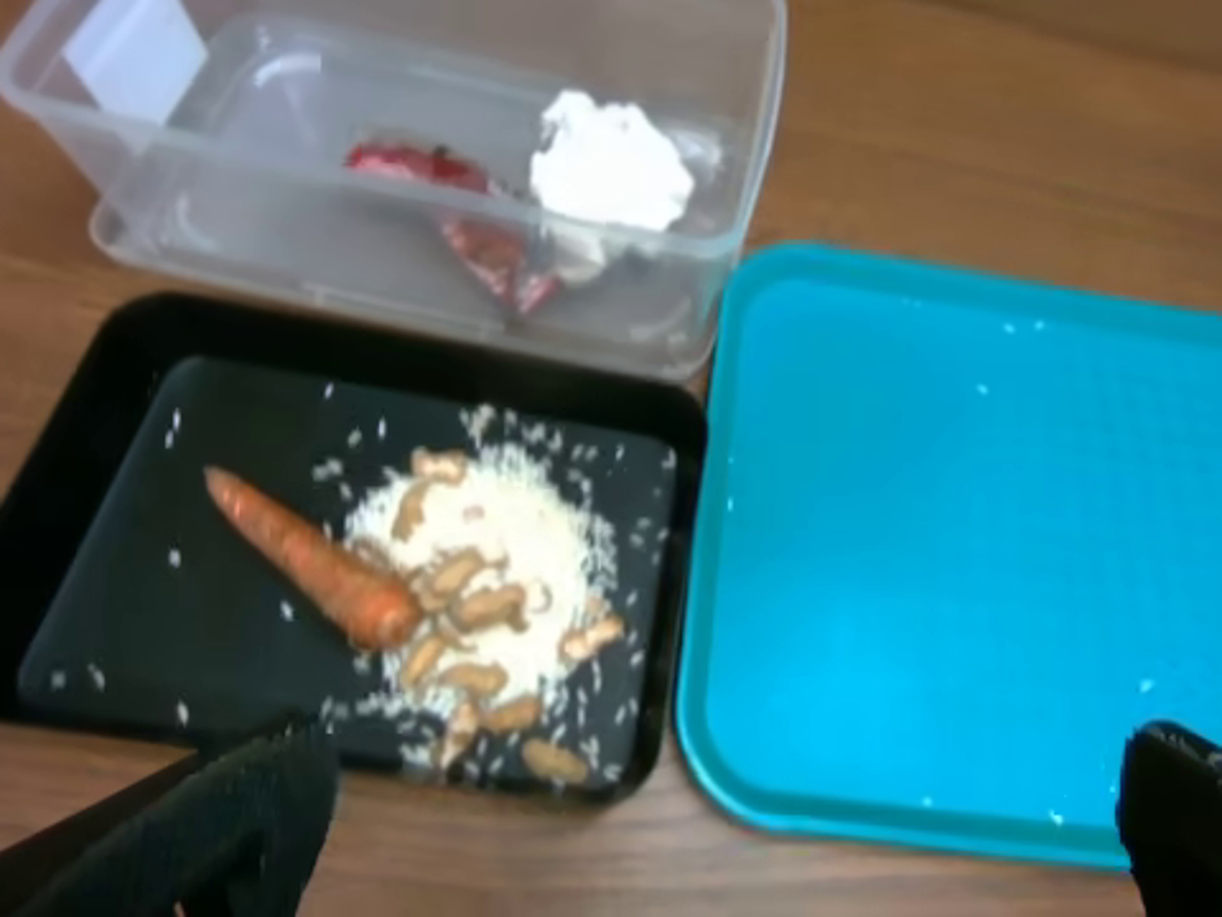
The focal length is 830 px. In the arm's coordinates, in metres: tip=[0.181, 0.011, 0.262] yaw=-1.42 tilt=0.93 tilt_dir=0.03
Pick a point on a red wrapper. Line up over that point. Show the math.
Red wrapper: at (492, 245)
Where the gripper would land: (618, 841)
Gap right in the image ≈ -0.083 m
Gap up in the image ≈ 0.267 m
Image right, in the arm's axes = (cos(yaw), sin(yaw)) = (cos(-1.42), sin(-1.42)) = (0.150, -0.989)
Image up, in the arm's axes = (-sin(yaw), cos(yaw)) = (0.989, 0.150)
Move = gap right * image right + gap up * image up = -0.083 * (0.150, -0.989) + 0.267 * (0.989, 0.150) = (0.252, 0.122) m
New position = tip + move = (0.181, 0.011) + (0.252, 0.122) = (0.433, 0.133) m
Length of the move = sqrt(0.252^2 + 0.122^2) = 0.280 m
Lined up already (within 0.02 m)? 0.280 >= 0.02, so no
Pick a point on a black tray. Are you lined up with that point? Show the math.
Black tray: at (164, 347)
Where the gripper would land: (618, 841)
Gap right in the image ≈ -0.225 m
Gap up in the image ≈ 0.203 m
Image right, in the arm's axes = (cos(yaw), sin(yaw)) = (cos(-1.42), sin(-1.42)) = (0.150, -0.989)
Image up, in the arm's axes = (-sin(yaw), cos(yaw)) = (0.989, 0.150)
Move = gap right * image right + gap up * image up = -0.225 * (0.150, -0.989) + 0.203 * (0.989, 0.150) = (0.167, 0.253) m
New position = tip + move = (0.181, 0.011) + (0.167, 0.253) = (0.348, 0.264) m
Length of the move = sqrt(0.167^2 + 0.253^2) = 0.303 m
Lined up (within 0.02 m)? 0.303 >= 0.02, so no
